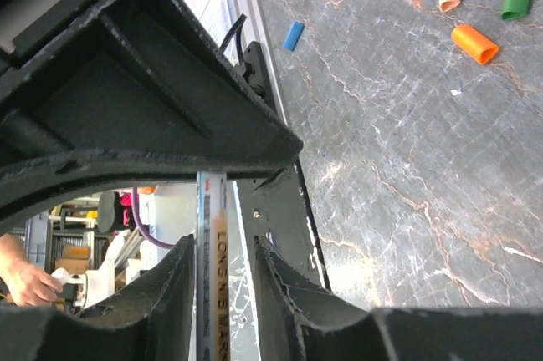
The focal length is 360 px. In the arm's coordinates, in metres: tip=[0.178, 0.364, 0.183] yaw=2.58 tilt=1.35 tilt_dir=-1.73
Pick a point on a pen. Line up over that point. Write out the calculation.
Pen: at (212, 276)
Spot straight below the gripper: (456, 257)
Error right in the image ≈ 0.023 m (as if seen from straight overhead; perspective puts the point's pixel left of the landing spot)
Error up in the image ≈ -0.015 m
Image right, in the arm's axes = (cos(yaw), sin(yaw)) = (cos(2.58), sin(2.58)) = (-0.846, 0.533)
Image up, in the arm's axes = (-sin(yaw), cos(yaw)) = (-0.533, -0.846)
Move = error right × image right + error up × image up = 0.023 × (-0.846, 0.533) + (-0.015) × (-0.533, -0.846) = (-0.011, 0.025) m
New position = tip + move = (0.178, 0.364) + (-0.011, 0.025) = (0.167, 0.389) m
Length of the move = √((-0.011)² + 0.025²) = 0.027 m
Lined up already (within 0.02 m)? 0.027 ≥ 0.02, so no
